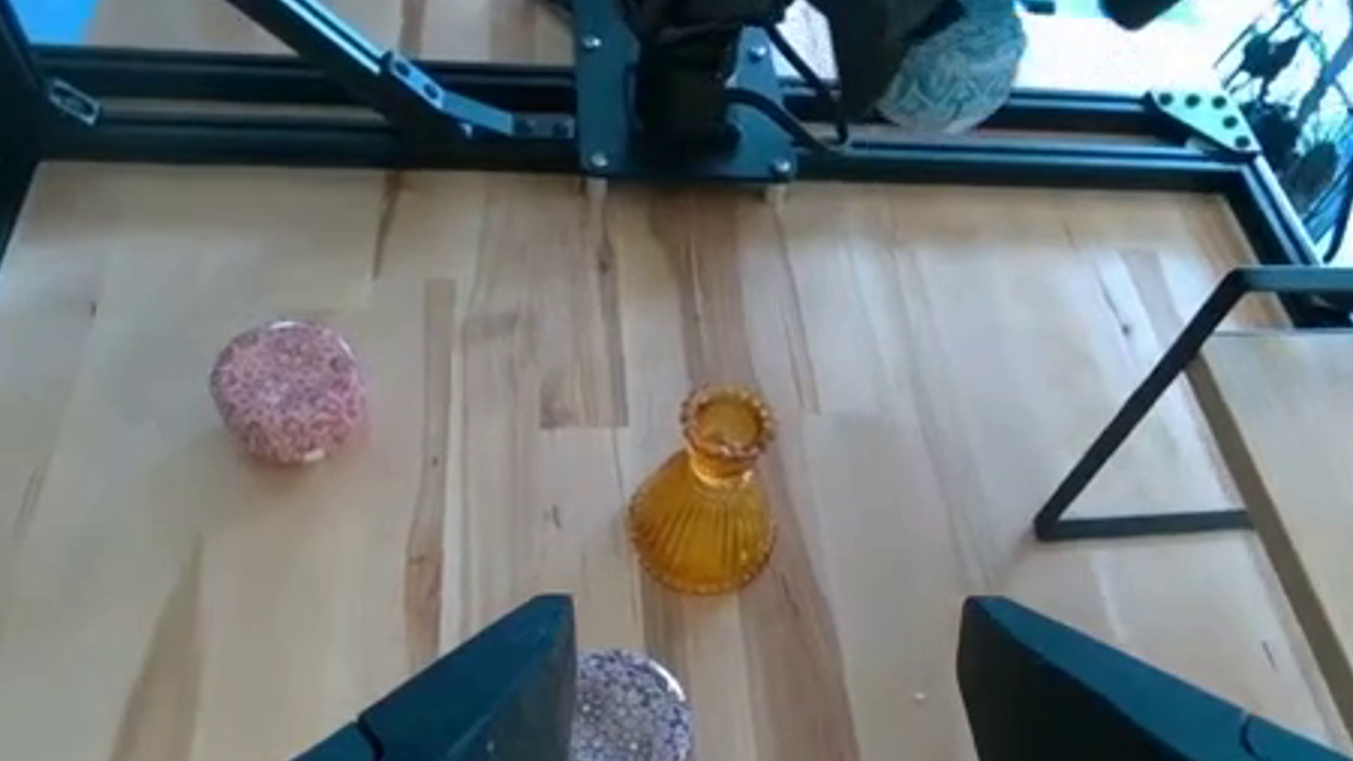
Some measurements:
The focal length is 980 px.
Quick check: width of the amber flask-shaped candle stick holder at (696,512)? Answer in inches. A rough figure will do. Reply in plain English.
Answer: A grasp on the amber flask-shaped candle stick holder at (696,512) requires a jaw opening of about 2 in.
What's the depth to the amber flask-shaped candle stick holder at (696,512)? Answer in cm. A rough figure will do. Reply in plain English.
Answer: Looking through the camera, the amber flask-shaped candle stick holder at (696,512) is about 43 cm away.
